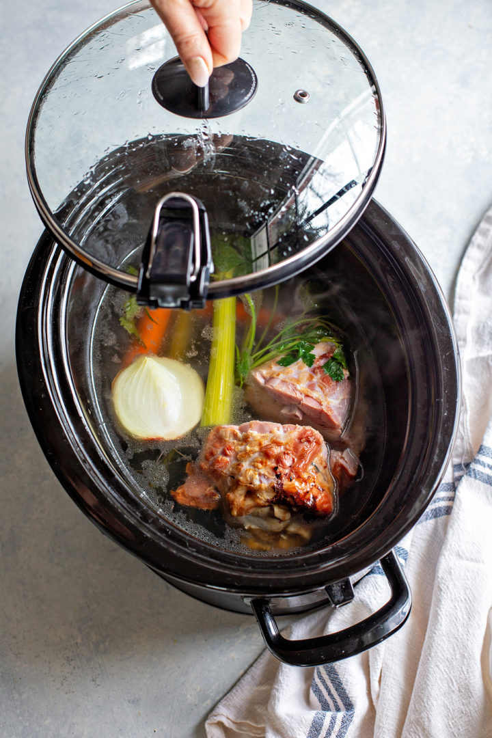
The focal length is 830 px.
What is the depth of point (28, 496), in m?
0.70
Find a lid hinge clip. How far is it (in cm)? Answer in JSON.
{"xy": [176, 255], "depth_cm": 44.8}
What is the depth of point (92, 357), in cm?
60.0
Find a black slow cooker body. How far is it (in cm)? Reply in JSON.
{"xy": [389, 467], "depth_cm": 56.8}
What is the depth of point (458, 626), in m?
0.60
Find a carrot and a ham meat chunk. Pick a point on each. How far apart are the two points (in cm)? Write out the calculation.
Carrot: pixel (148, 333), depth ≈ 61.6 cm
Ham meat chunk: pixel (261, 471), depth ≈ 56.2 cm
Gap in the image plane ≈ 12.5 cm
Depth gap = 61.6 - 56.2 = 5.4 cm
Total distance = sqrt(gap in the image plane^2 + depth gap^2) = sqrt(12.5^2 + 5.4^2) = 13.6 cm
